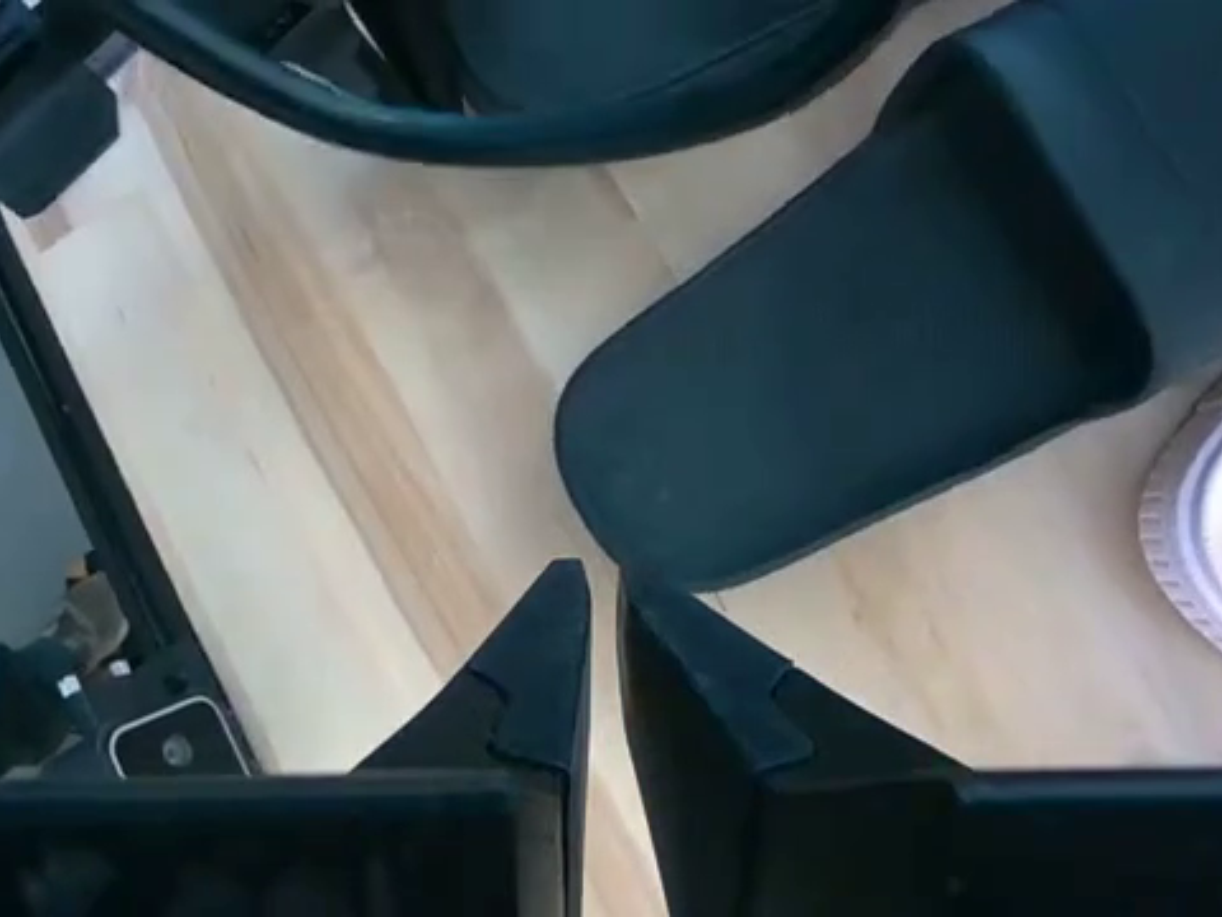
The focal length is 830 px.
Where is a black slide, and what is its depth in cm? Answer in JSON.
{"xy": [1085, 215], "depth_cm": 16.4}
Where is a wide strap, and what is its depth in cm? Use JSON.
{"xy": [1182, 100], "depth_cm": 16.1}
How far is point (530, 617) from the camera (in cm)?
8.7
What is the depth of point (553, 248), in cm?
25.1
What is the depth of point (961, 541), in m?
0.224
